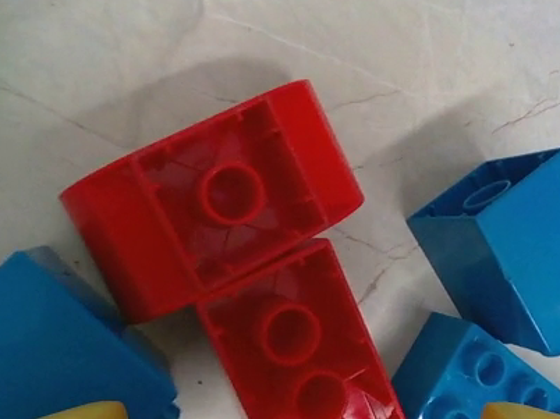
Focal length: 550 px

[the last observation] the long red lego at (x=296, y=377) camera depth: 116mm.
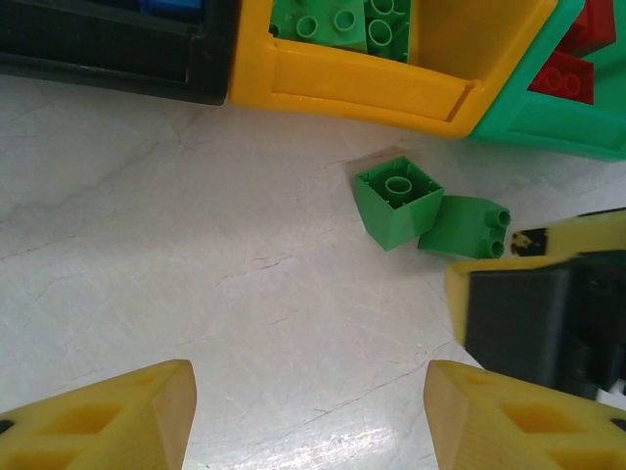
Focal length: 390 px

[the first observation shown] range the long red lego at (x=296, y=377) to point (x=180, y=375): 31mm.
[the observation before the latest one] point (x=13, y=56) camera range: 124mm.
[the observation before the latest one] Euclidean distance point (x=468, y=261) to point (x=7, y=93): 113mm.
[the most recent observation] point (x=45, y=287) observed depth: 156mm.
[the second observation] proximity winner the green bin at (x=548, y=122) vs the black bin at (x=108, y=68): The black bin.
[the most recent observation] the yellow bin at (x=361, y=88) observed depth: 163mm.
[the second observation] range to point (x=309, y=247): 194mm.
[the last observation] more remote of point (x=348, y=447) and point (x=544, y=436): Point (x=348, y=447).
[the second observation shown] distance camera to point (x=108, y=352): 162mm.
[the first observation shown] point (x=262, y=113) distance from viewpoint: 116mm.
